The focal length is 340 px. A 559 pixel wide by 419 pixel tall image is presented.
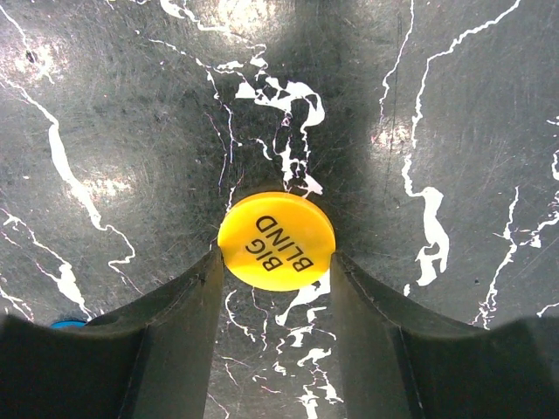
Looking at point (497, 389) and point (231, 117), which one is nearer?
point (497, 389)

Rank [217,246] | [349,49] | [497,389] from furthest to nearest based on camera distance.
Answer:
[217,246], [349,49], [497,389]

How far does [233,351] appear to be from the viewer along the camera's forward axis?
196 millimetres

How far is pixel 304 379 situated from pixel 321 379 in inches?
0.42

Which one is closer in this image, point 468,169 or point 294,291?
point 468,169

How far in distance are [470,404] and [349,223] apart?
0.331ft

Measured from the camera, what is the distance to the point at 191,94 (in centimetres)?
11.8

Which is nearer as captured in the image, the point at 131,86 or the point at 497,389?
the point at 497,389

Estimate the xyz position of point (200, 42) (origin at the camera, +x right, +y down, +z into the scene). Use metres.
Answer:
(-0.025, -0.055, 0.109)

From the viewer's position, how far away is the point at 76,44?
0.365 ft

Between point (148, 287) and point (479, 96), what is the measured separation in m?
0.163

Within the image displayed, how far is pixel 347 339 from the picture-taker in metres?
0.105

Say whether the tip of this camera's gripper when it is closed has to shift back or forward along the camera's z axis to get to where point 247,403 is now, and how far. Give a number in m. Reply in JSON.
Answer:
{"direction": "forward", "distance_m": 0.077}

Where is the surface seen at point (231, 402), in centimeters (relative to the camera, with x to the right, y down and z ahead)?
(-3.3, 12.7, 22.7)

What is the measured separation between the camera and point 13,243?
16.1cm

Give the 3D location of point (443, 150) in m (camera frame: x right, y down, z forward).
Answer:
(0.059, -0.023, 0.123)

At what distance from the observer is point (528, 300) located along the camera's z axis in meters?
0.161

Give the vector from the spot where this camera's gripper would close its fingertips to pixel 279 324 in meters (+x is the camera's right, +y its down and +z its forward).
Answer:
(0.001, 0.039, 0.031)

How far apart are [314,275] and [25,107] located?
13.0 cm

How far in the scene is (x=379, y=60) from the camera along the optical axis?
0.109m

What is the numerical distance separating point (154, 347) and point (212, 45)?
9.1cm

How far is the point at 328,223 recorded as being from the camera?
0.141 meters

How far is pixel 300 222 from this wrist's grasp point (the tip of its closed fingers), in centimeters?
2.2

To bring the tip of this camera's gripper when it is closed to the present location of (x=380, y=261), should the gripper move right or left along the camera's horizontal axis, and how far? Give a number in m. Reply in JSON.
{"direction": "right", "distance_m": 0.047}

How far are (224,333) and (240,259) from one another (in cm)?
6.2

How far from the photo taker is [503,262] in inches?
5.89

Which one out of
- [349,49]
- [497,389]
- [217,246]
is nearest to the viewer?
[497,389]
